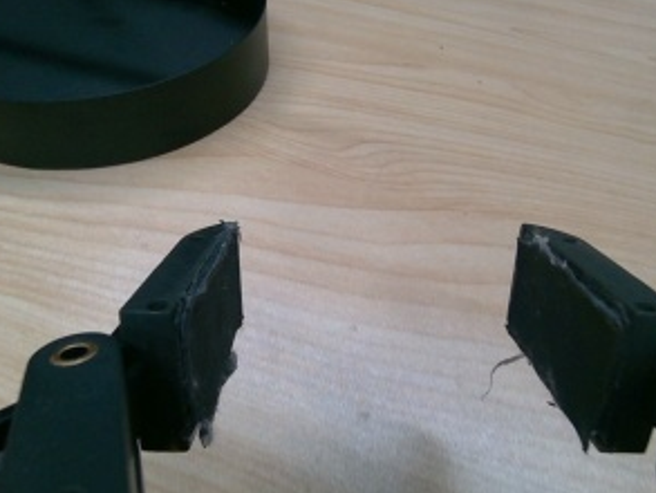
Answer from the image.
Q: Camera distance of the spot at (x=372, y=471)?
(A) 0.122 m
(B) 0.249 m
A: A
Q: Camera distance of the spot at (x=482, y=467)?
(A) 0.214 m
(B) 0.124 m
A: B
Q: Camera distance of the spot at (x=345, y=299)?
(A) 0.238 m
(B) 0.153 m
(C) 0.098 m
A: B
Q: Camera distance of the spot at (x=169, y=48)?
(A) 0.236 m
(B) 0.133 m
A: A
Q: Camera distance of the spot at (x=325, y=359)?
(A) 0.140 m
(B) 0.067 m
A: A
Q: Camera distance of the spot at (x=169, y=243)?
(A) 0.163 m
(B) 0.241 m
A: A
